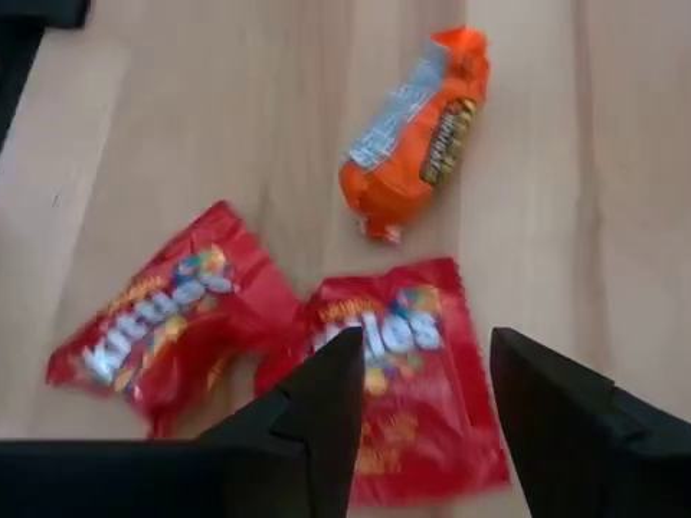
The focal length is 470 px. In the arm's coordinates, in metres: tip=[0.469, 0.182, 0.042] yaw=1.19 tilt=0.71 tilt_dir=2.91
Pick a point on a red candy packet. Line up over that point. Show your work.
Red candy packet: pixel (203, 308)
Where the gripper would land: (436, 359)
Offset right in the picture ≈ -0.071 m
Offset up in the picture ≈ 0.015 m
Picture right, in the arm's axes = (cos(yaw), sin(yaw)) = (cos(1.19), sin(1.19)) = (0.372, 0.928)
Picture up, in the arm's axes = (-sin(yaw), cos(yaw)) = (-0.928, 0.372)
Move = offset right × picture right + offset up × picture up = -0.071 × (0.372, 0.928) + 0.015 × (-0.928, 0.372) = (-0.040, -0.060) m
New position = tip + move = (0.469, 0.182) + (-0.040, -0.060) = (0.429, 0.122) m
Length of the move = √((-0.040)² + (-0.060)²) = 0.072 m
Lined up already (within 0.02 m)? 0.072 ≥ 0.02, so no
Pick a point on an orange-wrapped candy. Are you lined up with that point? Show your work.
Orange-wrapped candy: pixel (405, 156)
Where the gripper would land: (436, 359)
Offset right in the picture ≈ -0.007 m
Offset up in the picture ≈ 0.062 m
Picture right, in the arm's axes = (cos(yaw), sin(yaw)) = (cos(1.19), sin(1.19)) = (0.372, 0.928)
Picture up, in the arm's axes = (-sin(yaw), cos(yaw)) = (-0.928, 0.372)
Move = offset right × picture right + offset up × picture up = -0.007 × (0.372, 0.928) + 0.062 × (-0.928, 0.372) = (-0.060, 0.017) m
New position = tip + move = (0.469, 0.182) + (-0.060, 0.017) = (0.409, 0.199) m
Length of the move = √((-0.060)² + 0.017²) = 0.062 m
Lined up (within 0.02 m)? 0.062 ≥ 0.02, so no
